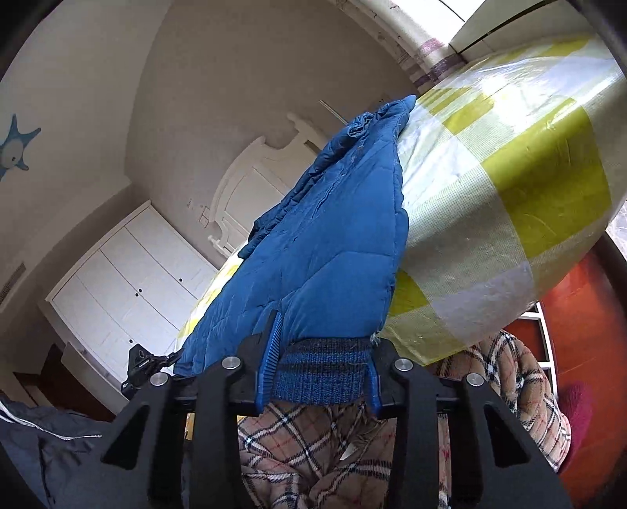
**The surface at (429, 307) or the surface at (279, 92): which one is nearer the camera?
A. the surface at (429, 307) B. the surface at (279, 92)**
A

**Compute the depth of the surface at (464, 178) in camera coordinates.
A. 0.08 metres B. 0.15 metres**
A

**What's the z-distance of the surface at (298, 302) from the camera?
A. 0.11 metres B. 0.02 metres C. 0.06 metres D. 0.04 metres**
A

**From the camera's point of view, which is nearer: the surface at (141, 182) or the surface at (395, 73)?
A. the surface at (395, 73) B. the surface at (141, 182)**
A

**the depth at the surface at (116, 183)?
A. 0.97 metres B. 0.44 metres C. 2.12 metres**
C

